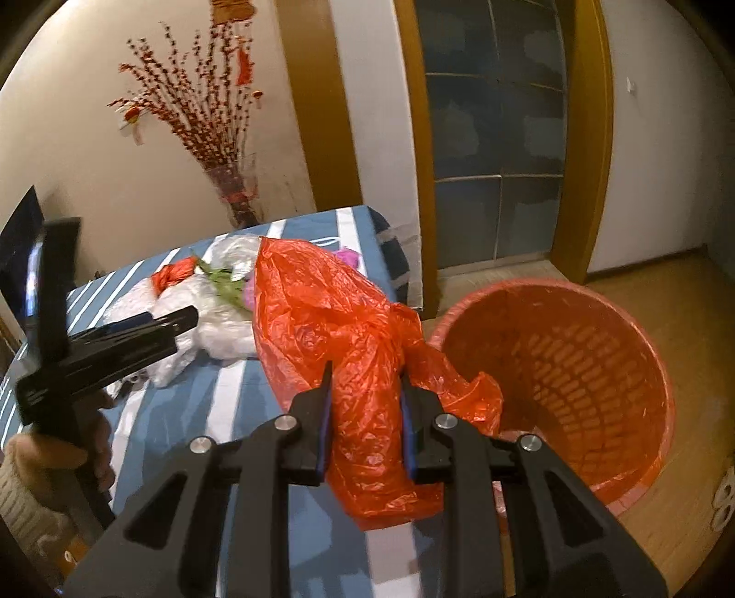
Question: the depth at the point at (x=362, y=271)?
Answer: 348mm

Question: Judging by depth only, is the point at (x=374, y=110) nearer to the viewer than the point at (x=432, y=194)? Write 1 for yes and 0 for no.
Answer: 1

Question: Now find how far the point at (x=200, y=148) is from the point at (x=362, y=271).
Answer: 482mm

